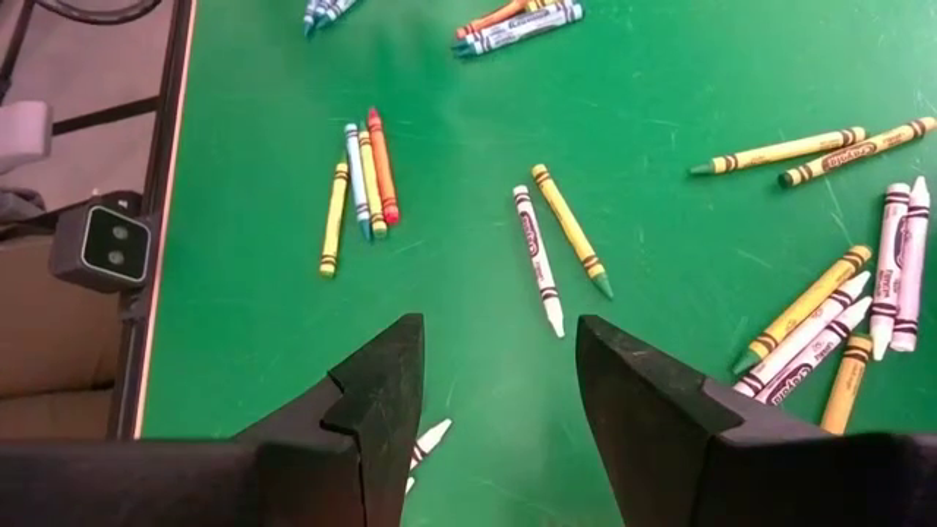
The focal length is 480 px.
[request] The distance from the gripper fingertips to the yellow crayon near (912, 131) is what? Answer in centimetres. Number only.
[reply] 27.7
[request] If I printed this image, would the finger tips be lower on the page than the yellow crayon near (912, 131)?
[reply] yes
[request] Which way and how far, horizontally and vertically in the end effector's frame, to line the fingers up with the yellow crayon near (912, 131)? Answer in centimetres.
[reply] right by 22.3, up by 3.2
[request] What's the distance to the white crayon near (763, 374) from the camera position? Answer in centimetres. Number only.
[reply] 22.1
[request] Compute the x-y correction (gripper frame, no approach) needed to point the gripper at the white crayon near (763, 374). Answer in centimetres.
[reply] right by 12.8, down by 7.2
